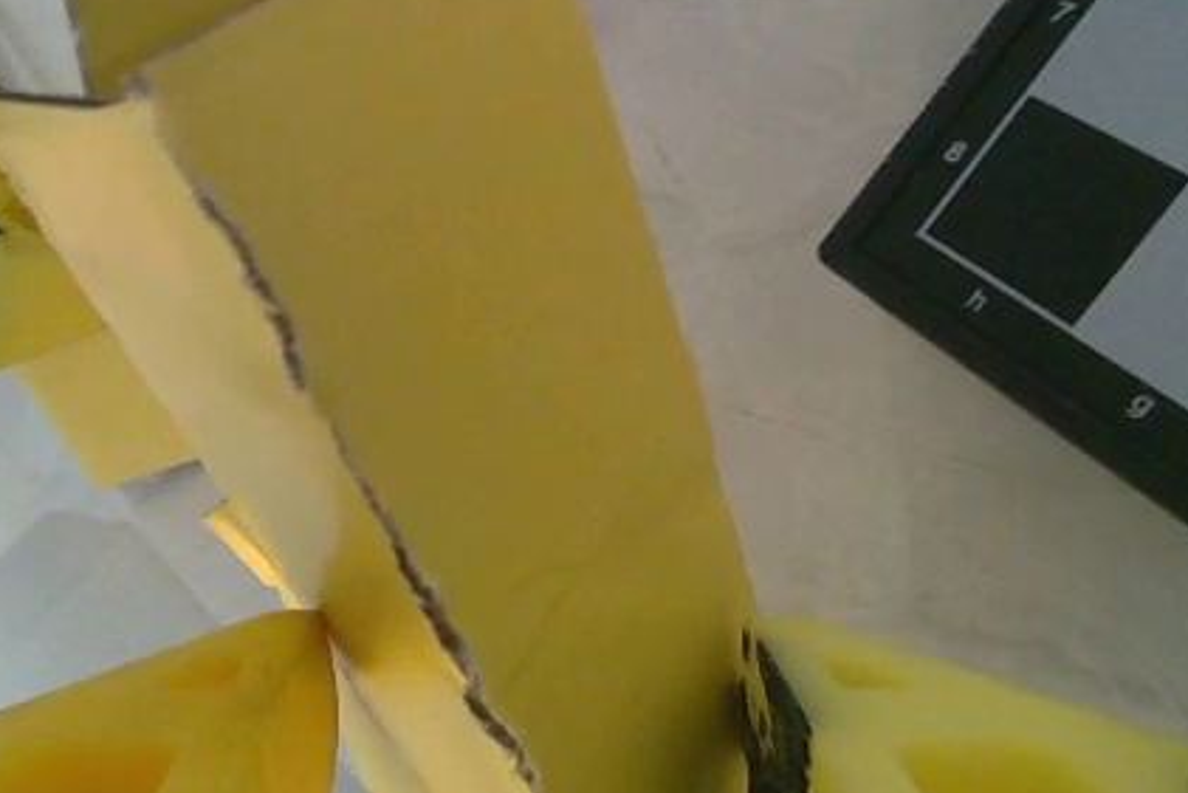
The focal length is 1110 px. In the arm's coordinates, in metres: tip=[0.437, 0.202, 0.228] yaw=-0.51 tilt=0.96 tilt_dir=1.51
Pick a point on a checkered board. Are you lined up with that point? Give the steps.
Checkered board: pixel (1155, 210)
Going straight down, the gripper lands at: (535, 673)
Error right in the image: about 0.052 m
Error up in the image: about 0.091 m
Image right, in the arm's axes = (cos(yaw), sin(yaw)) = (cos(-0.51), sin(-0.51)) = (0.873, -0.488)
Image up, in the arm's axes = (-sin(yaw), cos(yaw)) = (0.488, 0.873)
Move = error right * image right + error up * image up = 0.052 * (0.873, -0.488) + 0.091 * (0.488, 0.873) = (0.090, 0.054) m
Goal = tip + move = (0.437, 0.202) + (0.090, 0.054) = (0.527, 0.256) m
Distance to move = sqrt(0.090^2 + 0.054^2) = 0.105 m
Lined up (within 0.02 m)? 0.105 >= 0.02, so no
